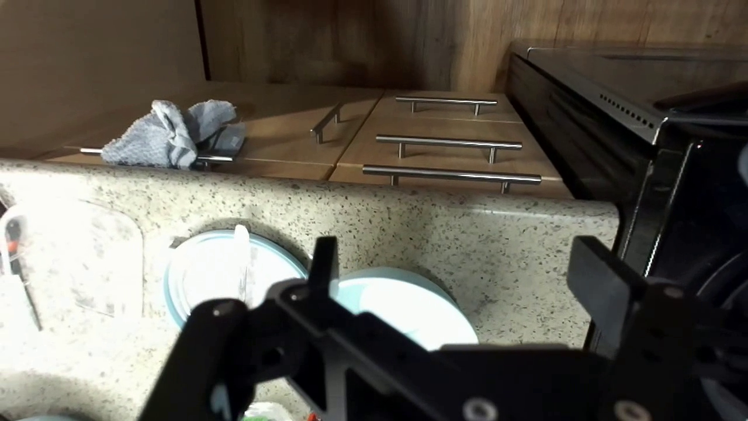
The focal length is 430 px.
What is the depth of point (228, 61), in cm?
122.3
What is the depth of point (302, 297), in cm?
11.4
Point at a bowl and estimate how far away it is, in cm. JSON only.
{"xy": [409, 307], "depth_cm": 38.6}
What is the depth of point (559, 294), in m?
0.439
